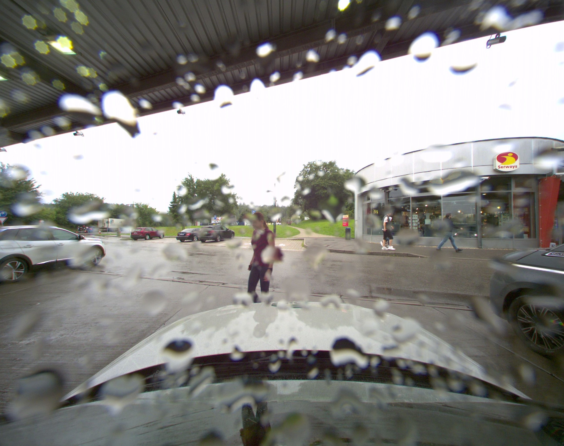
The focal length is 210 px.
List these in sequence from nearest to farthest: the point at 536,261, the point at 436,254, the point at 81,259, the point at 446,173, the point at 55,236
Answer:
1. the point at 536,261
2. the point at 55,236
3. the point at 81,259
4. the point at 436,254
5. the point at 446,173

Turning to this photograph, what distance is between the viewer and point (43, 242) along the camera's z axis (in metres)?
6.55

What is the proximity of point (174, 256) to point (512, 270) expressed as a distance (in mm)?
11712

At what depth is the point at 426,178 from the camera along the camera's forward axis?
11793mm

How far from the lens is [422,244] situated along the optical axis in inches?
481

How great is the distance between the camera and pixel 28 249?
6111 millimetres

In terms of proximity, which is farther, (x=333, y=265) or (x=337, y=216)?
(x=337, y=216)

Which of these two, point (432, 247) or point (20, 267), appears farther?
point (432, 247)

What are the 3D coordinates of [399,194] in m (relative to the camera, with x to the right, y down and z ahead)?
(8.72, -2.08, 16.27)

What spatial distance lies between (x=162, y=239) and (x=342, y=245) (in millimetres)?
24345

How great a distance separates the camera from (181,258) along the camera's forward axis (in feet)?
32.0

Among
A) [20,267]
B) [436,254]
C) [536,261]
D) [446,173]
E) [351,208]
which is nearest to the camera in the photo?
[536,261]

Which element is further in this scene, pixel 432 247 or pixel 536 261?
pixel 432 247

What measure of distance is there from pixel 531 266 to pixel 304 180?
39.6 metres

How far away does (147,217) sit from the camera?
71.1 metres

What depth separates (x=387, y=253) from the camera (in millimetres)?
9701

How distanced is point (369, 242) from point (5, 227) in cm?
1605

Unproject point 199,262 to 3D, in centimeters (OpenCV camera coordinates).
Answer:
(-353, 164, 859)

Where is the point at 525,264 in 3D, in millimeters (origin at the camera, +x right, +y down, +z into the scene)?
(2873, 510, 2527)

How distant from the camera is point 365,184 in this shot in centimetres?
1538

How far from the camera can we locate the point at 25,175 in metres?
40.1

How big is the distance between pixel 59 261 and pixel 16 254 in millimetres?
1231

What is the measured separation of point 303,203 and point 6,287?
45676 millimetres
